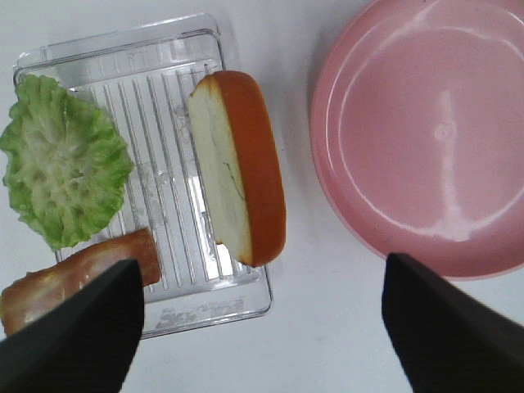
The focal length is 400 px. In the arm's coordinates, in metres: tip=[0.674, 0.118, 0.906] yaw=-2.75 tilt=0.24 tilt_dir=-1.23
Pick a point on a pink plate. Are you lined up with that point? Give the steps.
Pink plate: pixel (417, 110)
Spot straight below the gripper: (256, 234)
Error right in the image ≈ 0.120 m
Error up in the image ≈ 0.061 m
Image right, in the arm's axes = (cos(yaw), sin(yaw)) = (cos(-2.75), sin(-2.75)) = (-0.924, -0.382)
Image up, in the arm's axes = (-sin(yaw), cos(yaw)) = (0.382, -0.924)
Move = error right × image right + error up × image up = 0.120 × (-0.924, -0.382) + 0.061 × (0.382, -0.924) = (-0.088, -0.102) m
Target = tip + move = (0.674, 0.118) + (-0.088, -0.102) = (0.586, 0.016) m
Length of the move = √((-0.088)² + (-0.102)²) = 0.135 m
Lined up (within 0.02 m)? 0.135 ≥ 0.02, so no
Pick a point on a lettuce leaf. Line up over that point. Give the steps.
Lettuce leaf: pixel (70, 164)
Spot straight below the gripper: (256, 234)
Error right in the image ≈ -0.129 m
Error up in the image ≈ 0.019 m
Image right, in the arm's axes = (cos(yaw), sin(yaw)) = (cos(-2.75), sin(-2.75)) = (-0.924, -0.382)
Image up, in the arm's axes = (-sin(yaw), cos(yaw)) = (0.382, -0.924)
Move = error right × image right + error up × image up = -0.129 × (-0.924, -0.382) + 0.019 × (0.382, -0.924) = (0.126, 0.032) m
Target = tip + move = (0.674, 0.118) + (0.126, 0.032) = (0.800, 0.150) m
Length of the move = √(0.126² + 0.032²) = 0.130 m
Already lined up (within 0.02 m)? 0.130 ≥ 0.02, so no
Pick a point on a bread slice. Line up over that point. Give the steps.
Bread slice: pixel (228, 112)
Spot straight below the gripper: (256, 234)
Error right in the image ≈ -0.013 m
Error up in the image ≈ 0.053 m
Image right, in the arm's axes = (cos(yaw), sin(yaw)) = (cos(-2.75), sin(-2.75)) = (-0.924, -0.382)
Image up, in the arm's axes = (-sin(yaw), cos(yaw)) = (0.382, -0.924)
Move = error right × image right + error up × image up = -0.013 × (-0.924, -0.382) + 0.053 × (0.382, -0.924) = (0.032, -0.044) m
Target = tip + move = (0.674, 0.118) + (0.032, -0.044) = (0.706, 0.074) m
Length of the move = √(0.032² + (-0.044)²) = 0.054 m
Already lined up (within 0.02 m)? 0.054 ≥ 0.02, so no
